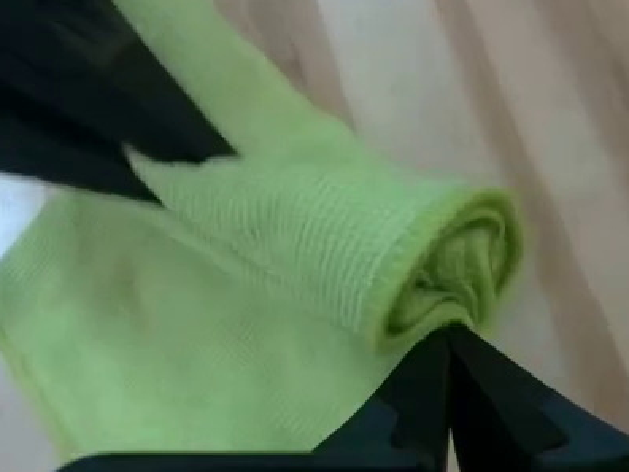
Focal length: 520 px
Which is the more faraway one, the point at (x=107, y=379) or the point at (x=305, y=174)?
The point at (x=107, y=379).
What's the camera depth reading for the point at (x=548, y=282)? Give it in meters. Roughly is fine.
0.12 metres.
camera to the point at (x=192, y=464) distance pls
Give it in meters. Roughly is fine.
0.04 metres.
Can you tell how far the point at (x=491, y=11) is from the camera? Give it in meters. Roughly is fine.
0.14 metres.
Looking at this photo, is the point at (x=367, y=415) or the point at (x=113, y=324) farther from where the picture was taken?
The point at (x=113, y=324).
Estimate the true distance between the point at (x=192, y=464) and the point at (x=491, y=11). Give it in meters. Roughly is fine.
0.15 metres.
